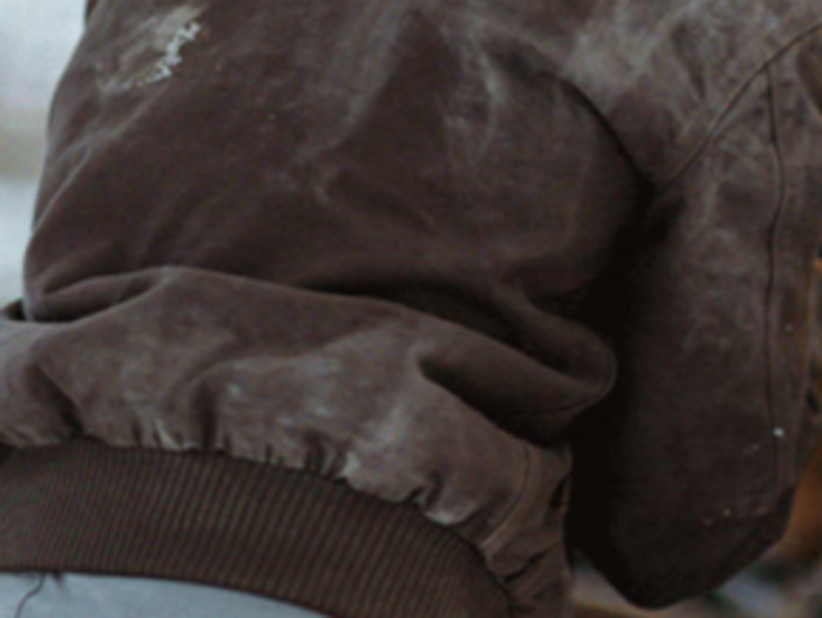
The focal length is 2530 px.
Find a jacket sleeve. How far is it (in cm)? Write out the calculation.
Position in the image: (718, 347)
Edge pixels: (644, 602), (797, 41)
Size in the image = sqrt((797 - 644)^2 + (602 - 41)^2) = 581 px
Physical size ≈ 39.6 cm
Depth = focal length * physical size / size in the image = 2530 * 39.6 / 581 = 172.4 cm
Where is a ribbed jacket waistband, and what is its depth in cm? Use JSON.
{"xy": [250, 548], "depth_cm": 156.1}
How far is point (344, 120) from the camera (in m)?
1.592
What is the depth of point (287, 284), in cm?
158.4
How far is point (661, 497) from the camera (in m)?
1.765
